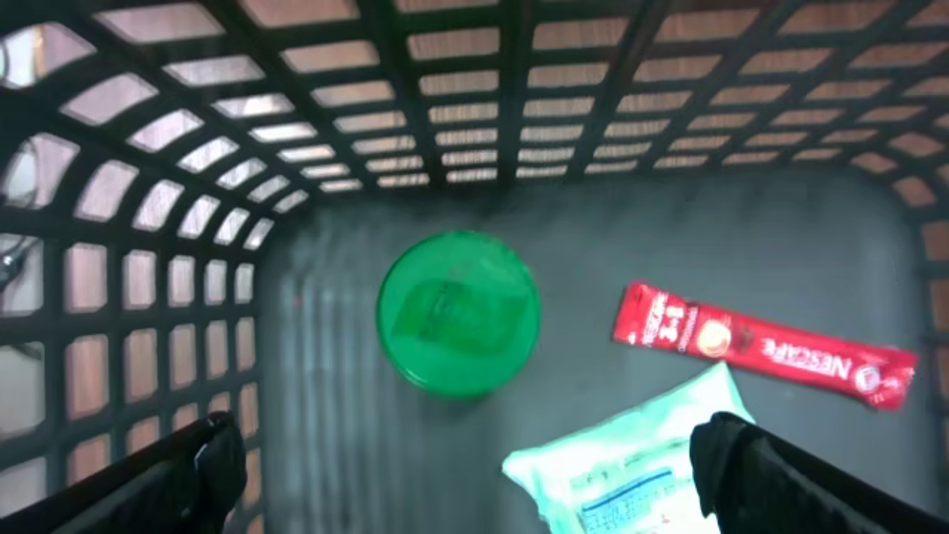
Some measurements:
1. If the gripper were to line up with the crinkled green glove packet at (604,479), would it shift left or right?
Right
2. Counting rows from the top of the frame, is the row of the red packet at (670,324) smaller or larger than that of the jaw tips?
Smaller
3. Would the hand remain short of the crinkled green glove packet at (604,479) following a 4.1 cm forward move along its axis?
Yes
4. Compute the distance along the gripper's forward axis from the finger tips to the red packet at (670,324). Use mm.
Approximately 147 mm
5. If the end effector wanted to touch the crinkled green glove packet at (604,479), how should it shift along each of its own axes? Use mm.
65 mm right, 128 mm down, 98 mm forward
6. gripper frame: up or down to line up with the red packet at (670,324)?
Down
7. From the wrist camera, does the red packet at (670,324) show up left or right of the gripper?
Right
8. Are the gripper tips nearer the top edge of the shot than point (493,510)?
Yes
